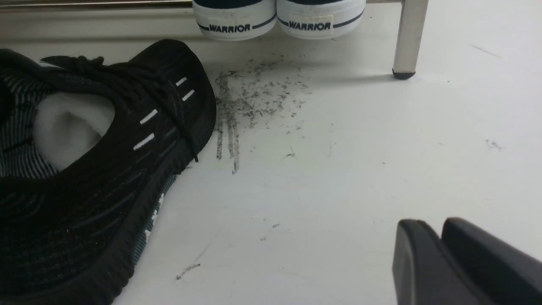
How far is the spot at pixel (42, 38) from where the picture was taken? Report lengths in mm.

495 millimeters

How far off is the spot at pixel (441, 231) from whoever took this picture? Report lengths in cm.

27.1 centimeters

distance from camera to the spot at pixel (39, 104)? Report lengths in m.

0.262 meters

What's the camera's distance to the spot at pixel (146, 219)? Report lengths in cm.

25.9 centimeters

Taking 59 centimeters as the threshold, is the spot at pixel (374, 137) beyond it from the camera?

No

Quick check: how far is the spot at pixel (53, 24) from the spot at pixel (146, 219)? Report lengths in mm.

412 millimeters

